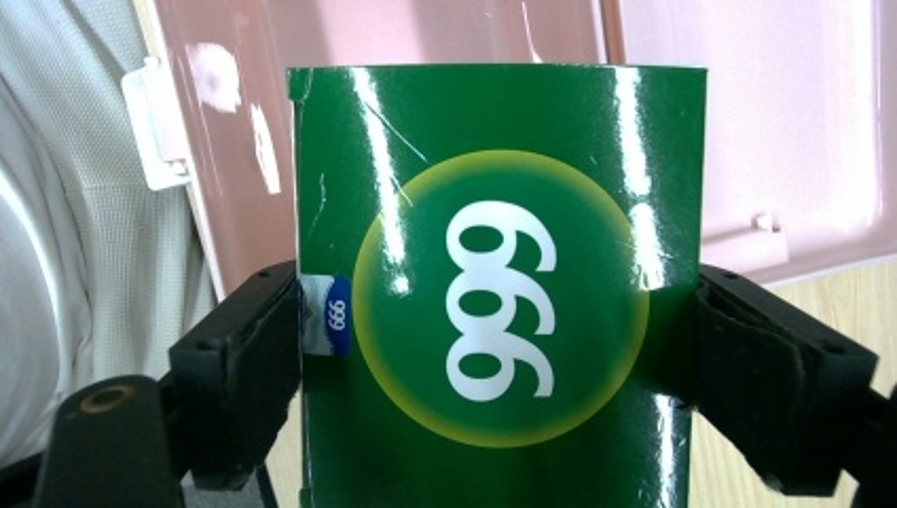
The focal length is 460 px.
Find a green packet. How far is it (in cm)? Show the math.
Pixel: (500, 178)
Endpoints: (345, 285), (694, 285)
Size in the image = 694 − 345 = 349 px
Physical size ≈ 6.1 cm
Depth = focal length × physical size ÷ size in the image = 460 × 6.1 ÷ 349 = 8.0 cm
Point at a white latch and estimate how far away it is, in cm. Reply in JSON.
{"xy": [147, 83], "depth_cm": 17.0}
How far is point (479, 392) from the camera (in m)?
0.082
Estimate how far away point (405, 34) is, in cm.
28.1
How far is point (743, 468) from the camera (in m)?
0.343
